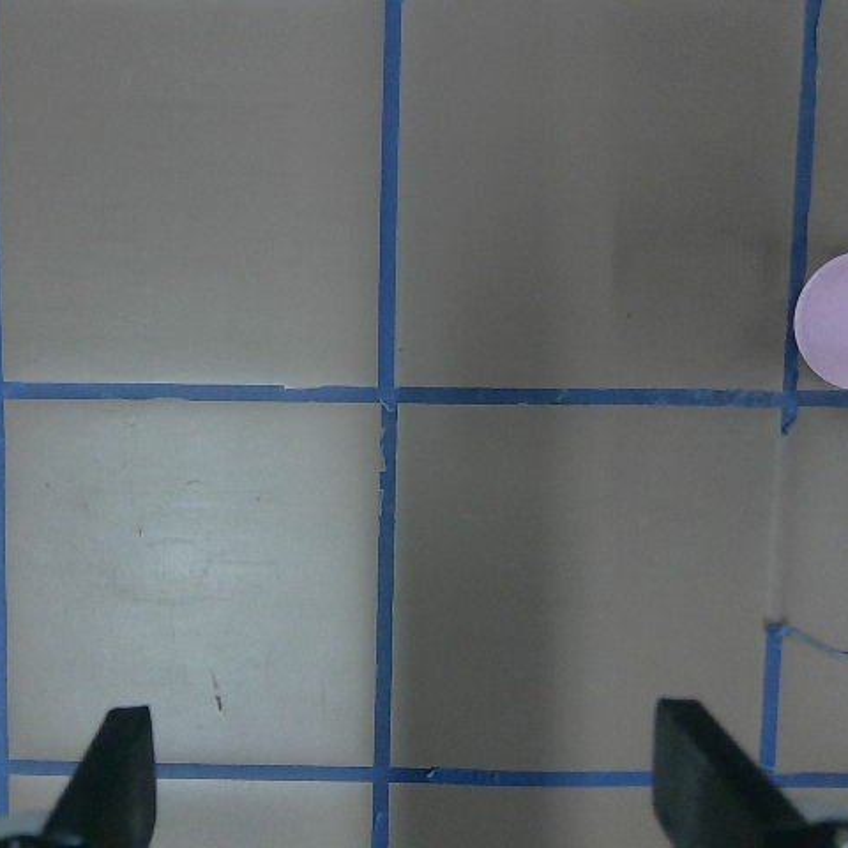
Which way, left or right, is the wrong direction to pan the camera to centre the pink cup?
left
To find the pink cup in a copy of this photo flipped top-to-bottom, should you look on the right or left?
right
